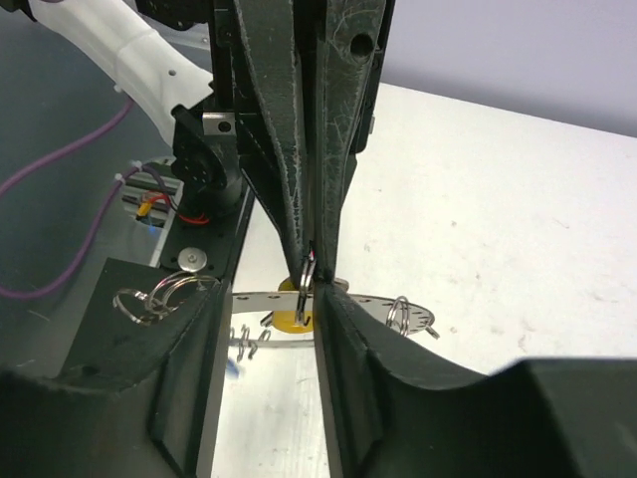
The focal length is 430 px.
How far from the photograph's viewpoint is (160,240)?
0.458m

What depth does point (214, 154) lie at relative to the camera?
0.364 meters

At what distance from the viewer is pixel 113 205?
47.0 centimetres

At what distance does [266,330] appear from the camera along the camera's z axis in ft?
1.408

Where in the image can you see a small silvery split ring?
(306, 277)

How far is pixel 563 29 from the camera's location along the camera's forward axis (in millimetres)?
579

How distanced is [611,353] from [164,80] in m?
0.545

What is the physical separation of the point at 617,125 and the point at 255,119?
2.371ft

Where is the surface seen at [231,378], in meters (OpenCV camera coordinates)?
(-0.084, 0.133, 0.406)

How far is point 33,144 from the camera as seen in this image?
0.489m

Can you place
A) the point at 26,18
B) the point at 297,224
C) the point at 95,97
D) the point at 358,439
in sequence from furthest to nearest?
the point at 26,18, the point at 95,97, the point at 297,224, the point at 358,439

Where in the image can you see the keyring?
(358, 302)

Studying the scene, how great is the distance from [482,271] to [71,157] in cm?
50.5

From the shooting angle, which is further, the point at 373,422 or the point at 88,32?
the point at 88,32

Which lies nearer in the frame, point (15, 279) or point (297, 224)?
point (297, 224)

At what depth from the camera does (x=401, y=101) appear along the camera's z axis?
641mm

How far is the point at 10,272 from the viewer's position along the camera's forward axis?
16.16 inches

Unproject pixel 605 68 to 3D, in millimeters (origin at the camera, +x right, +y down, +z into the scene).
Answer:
(389, -233, 619)

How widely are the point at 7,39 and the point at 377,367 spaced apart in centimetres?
72.8
